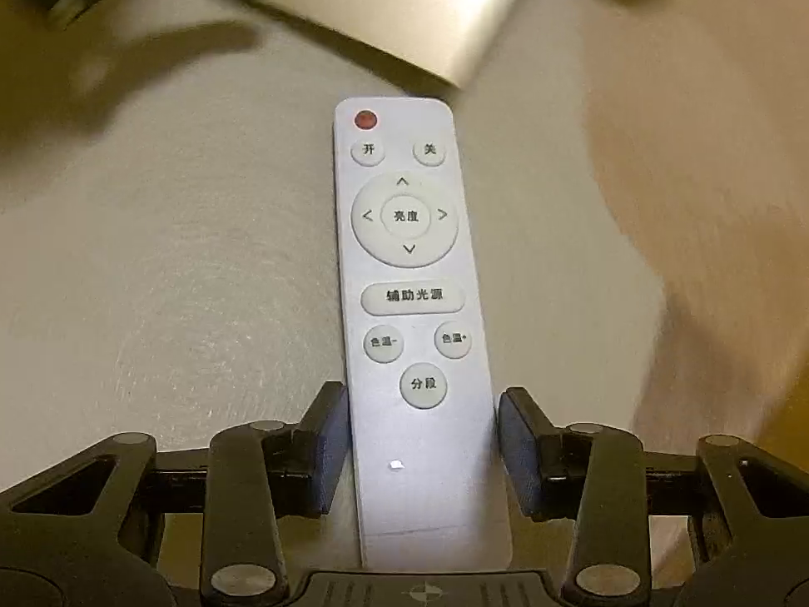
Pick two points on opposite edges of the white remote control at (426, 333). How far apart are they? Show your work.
Actual size: about 3.2 cm
Endpoints: (345, 340), (482, 329)
Size in pixels = sqrt((482 - 345)^2 + (340 - 329)^2) = 137 px
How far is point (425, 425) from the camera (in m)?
0.133
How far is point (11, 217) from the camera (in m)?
0.149
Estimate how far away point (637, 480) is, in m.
0.080
